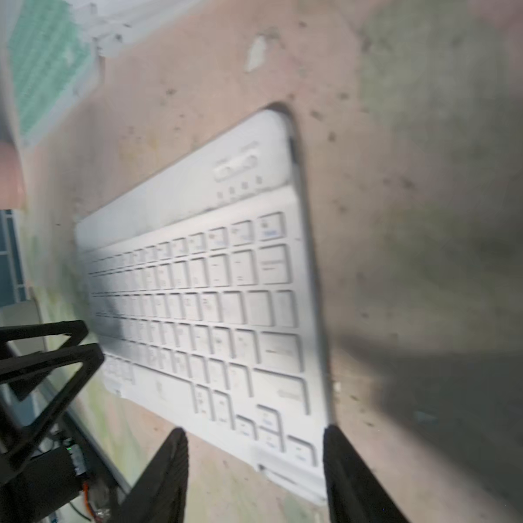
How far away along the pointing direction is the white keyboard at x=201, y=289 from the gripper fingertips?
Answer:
7.7 centimeters more.
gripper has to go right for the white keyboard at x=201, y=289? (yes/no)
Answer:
No.
